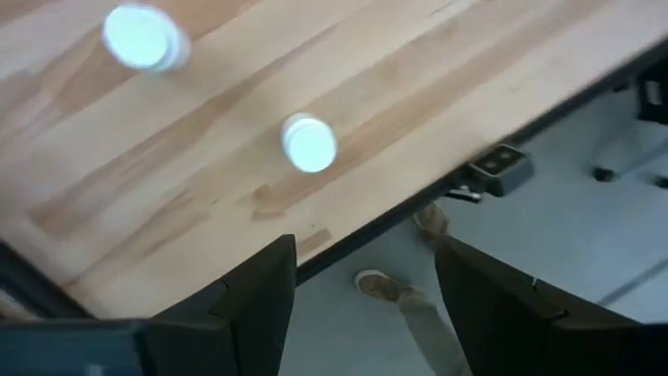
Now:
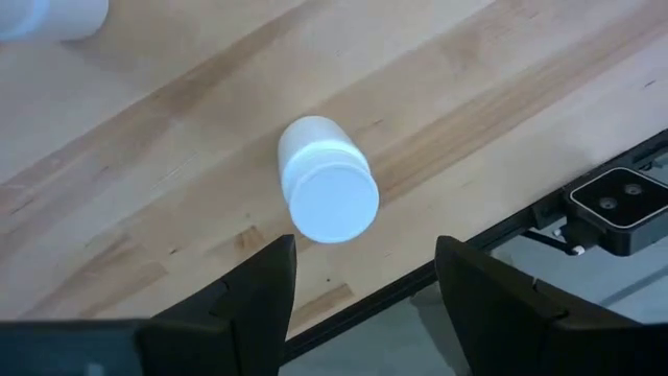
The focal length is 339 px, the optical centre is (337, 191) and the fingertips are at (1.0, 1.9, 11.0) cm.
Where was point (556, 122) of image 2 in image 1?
[457, 115]
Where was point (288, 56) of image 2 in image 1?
[285, 79]
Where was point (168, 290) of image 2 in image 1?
[209, 230]
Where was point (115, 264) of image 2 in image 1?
[178, 209]
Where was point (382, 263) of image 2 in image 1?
[351, 212]
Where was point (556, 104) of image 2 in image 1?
[455, 104]
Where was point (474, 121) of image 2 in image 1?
[400, 116]
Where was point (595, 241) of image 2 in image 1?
[484, 189]
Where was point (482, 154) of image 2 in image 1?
[409, 137]
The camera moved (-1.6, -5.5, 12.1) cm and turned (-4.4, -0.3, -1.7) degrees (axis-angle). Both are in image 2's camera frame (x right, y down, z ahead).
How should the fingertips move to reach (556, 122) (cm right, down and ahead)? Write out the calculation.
Same point in image 1: (457, 115)
Lens distortion: small
Without the rotation = (457, 115) rotated by (4.4, 0.3, 1.7) degrees = (464, 91)
Disparity in x = 464 - 556 = -92 px
Pixels from centre = 464 - 337 = 127 px
Depth = (focal length * move right - pixels from centre * move ahead) / disparity = (339 * (-1.6) - 127 * 12.1) / (-92) = (-542.4 - 1536.7) / (-92) = -2079.1 / (-92) = 22.6 cm
Right of the camera ~ 14.8 cm
Down from the camera ~ -4.6 cm
From the fingertips = (right, down, depth) - fingertips = (14.8, -4.6, 22.6) - (1.0, 1.9, 11.0) = (13.8, -6.5, 11.6) cm
Would closing now pinch that exact spot? no
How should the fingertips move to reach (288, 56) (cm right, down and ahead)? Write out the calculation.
Same point in image 1: (285, 79)
Lens distortion: small
Without the rotation = (285, 79) rotated by (4.4, 0.3, 1.7) degrees = (289, 48)
Disparity in y = 48 - 56 = -8 px, too small to triangulate
Estimated depth ~ 17.1 cm
Right of the camera = (x - centre x) * depth / focal length = (288 - 337) * 17.1 / 339 = -2.5 cm
Down from the camera = (y - centre y) * depth / focal length = (56 - 191) * 17.1 / 339 = -6.8 cm
From the fingertips = (right, down, depth) - fingertips = (-2.5, -6.8, 17.1) - (1.0, 1.9, 11.0) = (-3.5, -8.7, 6.1) cm
Would closing now pinch that exact spot? no
